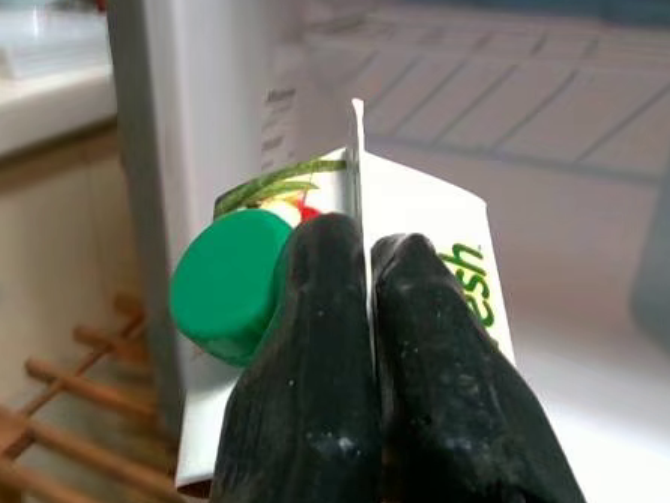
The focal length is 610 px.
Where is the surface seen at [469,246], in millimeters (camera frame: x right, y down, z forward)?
(29, -1, 135)

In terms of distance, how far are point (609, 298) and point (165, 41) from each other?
0.322 m

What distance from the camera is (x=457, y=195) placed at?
0.143 m

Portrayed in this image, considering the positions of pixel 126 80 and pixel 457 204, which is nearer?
pixel 457 204

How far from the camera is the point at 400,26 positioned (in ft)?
1.279

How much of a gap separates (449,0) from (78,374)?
14.15 inches

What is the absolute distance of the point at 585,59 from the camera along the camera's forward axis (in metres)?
0.362

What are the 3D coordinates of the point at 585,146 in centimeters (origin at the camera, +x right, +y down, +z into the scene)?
(15.6, -6.6, 38.1)

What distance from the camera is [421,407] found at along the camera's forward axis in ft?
0.206

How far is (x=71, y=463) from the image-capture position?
349 mm

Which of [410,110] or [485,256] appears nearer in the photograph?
[485,256]

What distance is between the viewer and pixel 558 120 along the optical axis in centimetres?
38.0

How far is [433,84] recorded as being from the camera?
397mm

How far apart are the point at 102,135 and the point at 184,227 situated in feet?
0.889

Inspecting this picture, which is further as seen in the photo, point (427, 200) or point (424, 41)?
point (424, 41)

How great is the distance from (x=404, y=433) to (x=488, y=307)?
0.066m

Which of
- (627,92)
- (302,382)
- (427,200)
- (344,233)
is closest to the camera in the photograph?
(302,382)

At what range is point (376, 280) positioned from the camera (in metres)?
0.087

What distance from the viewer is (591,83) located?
0.365 m

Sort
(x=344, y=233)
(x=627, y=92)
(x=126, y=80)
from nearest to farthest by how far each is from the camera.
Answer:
(x=344, y=233) → (x=126, y=80) → (x=627, y=92)

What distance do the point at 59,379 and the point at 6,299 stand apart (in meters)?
0.114

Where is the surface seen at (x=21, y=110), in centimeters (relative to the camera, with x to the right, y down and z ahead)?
(-22.8, -10.3, 42.7)

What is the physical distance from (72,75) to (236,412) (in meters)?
0.481
